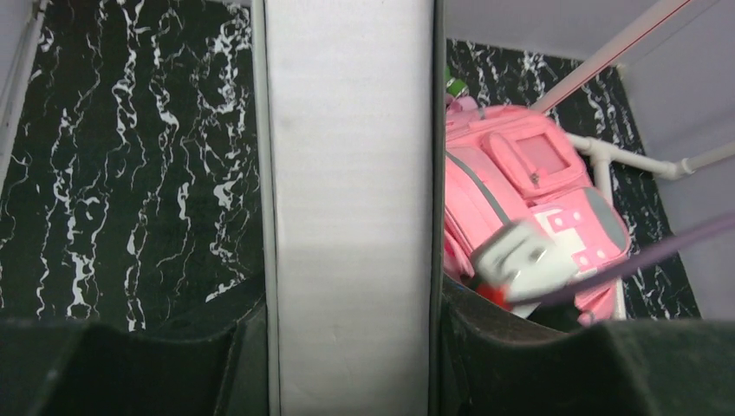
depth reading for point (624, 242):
49.2 cm
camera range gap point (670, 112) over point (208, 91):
22.9 cm
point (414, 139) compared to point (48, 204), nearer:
Point (414, 139)
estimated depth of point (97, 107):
51.3 cm
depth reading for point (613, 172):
74.6 cm
